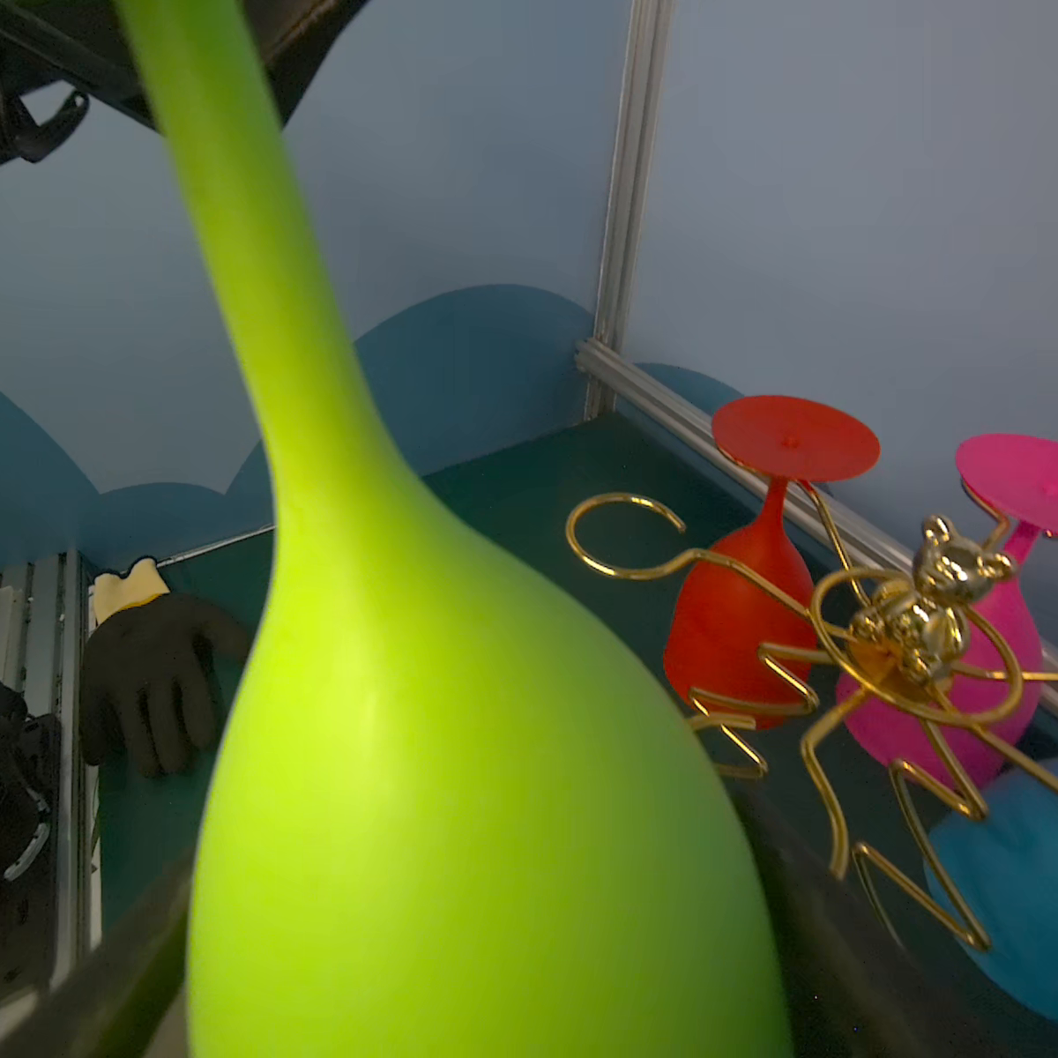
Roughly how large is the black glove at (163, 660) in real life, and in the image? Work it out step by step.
Actual span ≈ 15.7 cm
Edge pixels: (138, 771), (179, 594)
Span in the image = √((179 − 138)² + (771 − 594)²) = 182 px
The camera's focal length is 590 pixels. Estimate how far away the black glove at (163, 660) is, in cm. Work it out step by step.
Depth = focal length × actual span ÷ span in the image = 590 × 15.7 ÷ 182 = 50.9 cm
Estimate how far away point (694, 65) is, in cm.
64.3
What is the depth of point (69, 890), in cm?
41.8
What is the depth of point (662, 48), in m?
0.666
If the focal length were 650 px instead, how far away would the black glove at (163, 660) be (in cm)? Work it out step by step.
Depth = focal length × actual span ÷ span in the image = 650 × 15.7 ÷ 182 = 56.1 cm
